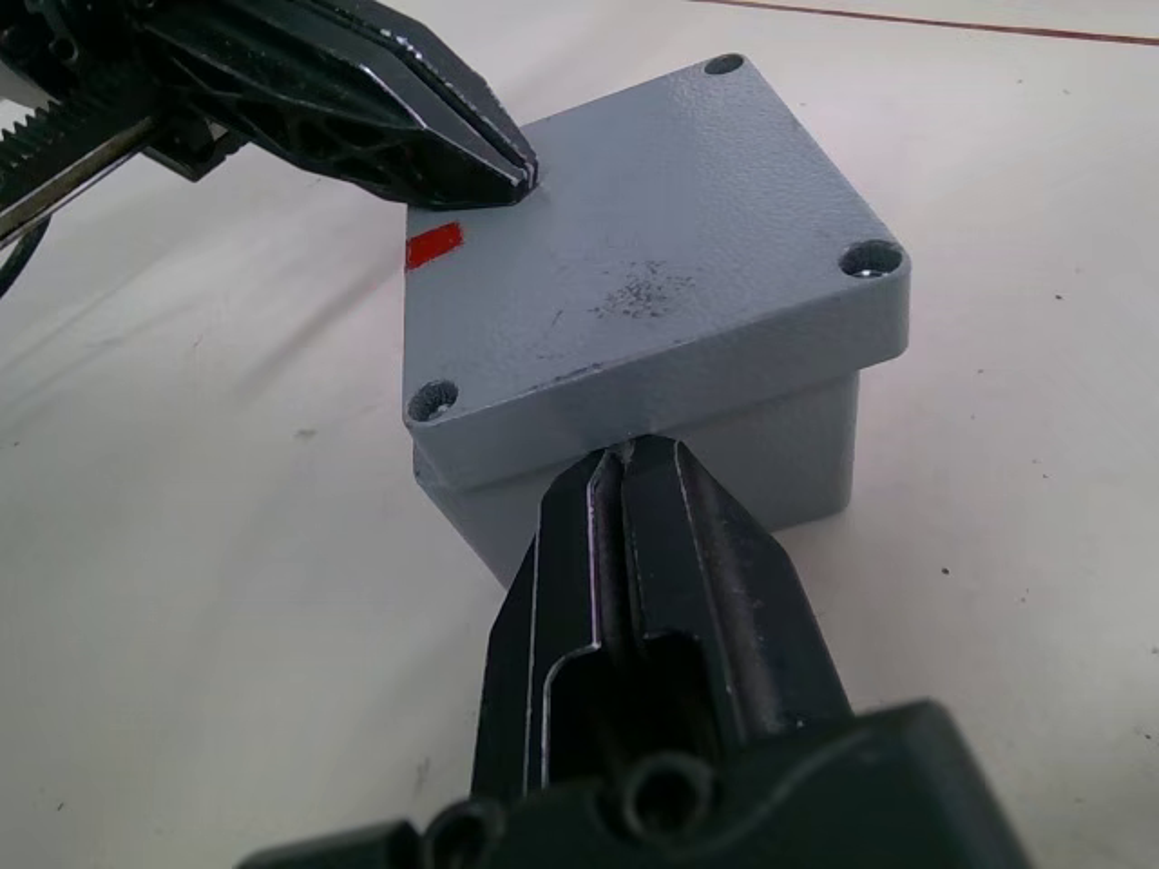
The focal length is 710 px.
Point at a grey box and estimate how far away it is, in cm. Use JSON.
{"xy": [694, 285], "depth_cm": 9.5}
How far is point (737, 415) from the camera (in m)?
0.100
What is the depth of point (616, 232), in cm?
10.8
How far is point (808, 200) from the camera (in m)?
0.101
